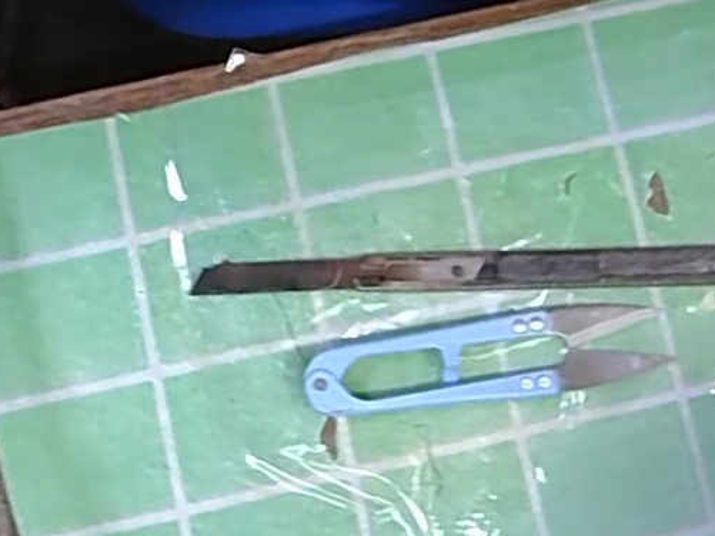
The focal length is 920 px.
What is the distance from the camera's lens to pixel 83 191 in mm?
268

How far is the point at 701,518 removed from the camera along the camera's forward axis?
0.259 metres

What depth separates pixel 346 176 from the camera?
10.60 inches

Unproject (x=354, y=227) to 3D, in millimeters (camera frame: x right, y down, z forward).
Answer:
(-1, -12, 267)

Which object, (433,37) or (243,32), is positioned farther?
(243,32)

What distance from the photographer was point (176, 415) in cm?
25.8

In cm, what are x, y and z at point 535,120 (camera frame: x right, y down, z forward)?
(5.3, -4.4, 27.4)

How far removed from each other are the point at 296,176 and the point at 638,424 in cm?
12.2

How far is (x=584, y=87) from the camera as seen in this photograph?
0.275 metres

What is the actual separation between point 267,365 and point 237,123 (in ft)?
0.234

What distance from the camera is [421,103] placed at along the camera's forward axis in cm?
27.4

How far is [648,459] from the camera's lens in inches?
10.29

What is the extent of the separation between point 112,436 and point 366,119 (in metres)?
0.116

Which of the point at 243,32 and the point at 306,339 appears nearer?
the point at 306,339

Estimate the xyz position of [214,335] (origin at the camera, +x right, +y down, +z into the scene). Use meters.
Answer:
(-0.040, 0.019, 0.261)

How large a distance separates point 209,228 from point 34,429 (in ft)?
0.240

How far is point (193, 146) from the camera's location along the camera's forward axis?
27.0cm

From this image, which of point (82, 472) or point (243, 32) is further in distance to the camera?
point (243, 32)

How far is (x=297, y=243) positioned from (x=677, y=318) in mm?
112

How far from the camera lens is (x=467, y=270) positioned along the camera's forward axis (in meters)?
0.263

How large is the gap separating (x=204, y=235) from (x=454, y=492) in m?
0.101
